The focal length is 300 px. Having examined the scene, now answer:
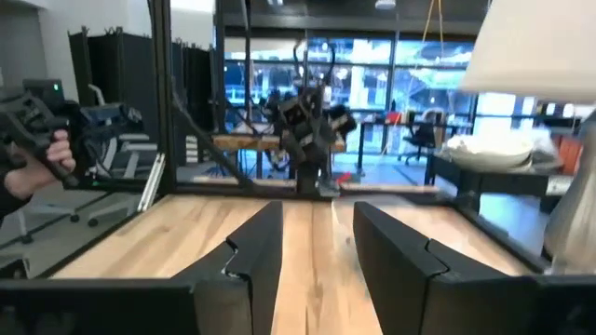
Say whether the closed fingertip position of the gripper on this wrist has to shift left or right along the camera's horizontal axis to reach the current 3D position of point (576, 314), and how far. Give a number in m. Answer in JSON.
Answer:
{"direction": "right", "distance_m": 0.023}

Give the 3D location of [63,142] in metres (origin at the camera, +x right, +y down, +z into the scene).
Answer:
(-0.519, -0.052, 0.666)

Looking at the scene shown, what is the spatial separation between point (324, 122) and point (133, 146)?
230.8cm

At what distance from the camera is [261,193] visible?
78.5 centimetres

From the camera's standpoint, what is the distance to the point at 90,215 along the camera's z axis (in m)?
2.481

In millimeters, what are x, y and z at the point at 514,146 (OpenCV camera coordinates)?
(907, -81, 1252)

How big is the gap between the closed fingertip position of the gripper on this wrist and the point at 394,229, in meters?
0.031

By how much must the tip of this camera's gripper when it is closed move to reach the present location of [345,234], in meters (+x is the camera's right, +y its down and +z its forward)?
(0.085, 0.115, 0.488)

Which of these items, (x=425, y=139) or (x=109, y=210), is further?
(x=425, y=139)

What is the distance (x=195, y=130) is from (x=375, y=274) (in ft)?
2.453

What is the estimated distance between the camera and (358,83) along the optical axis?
4744 millimetres

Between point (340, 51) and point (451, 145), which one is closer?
point (451, 145)

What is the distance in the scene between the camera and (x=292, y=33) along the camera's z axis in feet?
15.052

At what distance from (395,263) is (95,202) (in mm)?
3326

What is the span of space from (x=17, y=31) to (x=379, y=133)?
4.689 m

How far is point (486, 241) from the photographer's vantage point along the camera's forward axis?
1.914 ft

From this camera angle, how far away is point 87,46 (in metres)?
3.288

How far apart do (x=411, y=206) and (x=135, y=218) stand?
644 mm

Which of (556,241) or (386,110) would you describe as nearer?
(556,241)

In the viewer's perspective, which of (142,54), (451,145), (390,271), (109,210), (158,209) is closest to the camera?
(390,271)

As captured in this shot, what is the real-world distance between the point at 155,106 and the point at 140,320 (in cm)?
80.6

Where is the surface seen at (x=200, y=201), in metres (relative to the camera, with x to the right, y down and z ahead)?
(-0.241, 0.088, 0.755)

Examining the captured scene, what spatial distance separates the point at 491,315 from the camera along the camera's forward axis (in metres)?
0.045

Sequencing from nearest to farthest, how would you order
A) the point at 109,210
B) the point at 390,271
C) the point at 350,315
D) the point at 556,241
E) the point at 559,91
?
the point at 390,271, the point at 559,91, the point at 556,241, the point at 350,315, the point at 109,210

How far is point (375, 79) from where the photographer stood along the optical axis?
15.454 feet

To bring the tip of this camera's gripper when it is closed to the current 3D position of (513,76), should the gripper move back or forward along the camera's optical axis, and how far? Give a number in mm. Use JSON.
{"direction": "forward", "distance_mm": 140}

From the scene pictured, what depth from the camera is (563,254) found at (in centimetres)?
30.7
